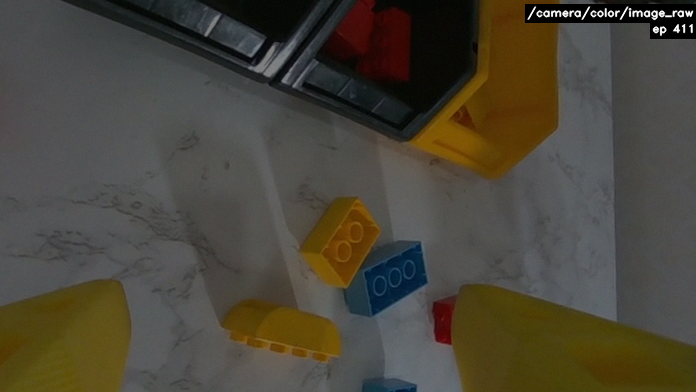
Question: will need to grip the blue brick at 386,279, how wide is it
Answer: 37 millimetres

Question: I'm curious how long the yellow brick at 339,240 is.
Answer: About 54 millimetres, I think.

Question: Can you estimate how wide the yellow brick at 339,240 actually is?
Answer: roughly 38 millimetres

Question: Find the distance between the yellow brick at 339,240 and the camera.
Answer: 307 millimetres.

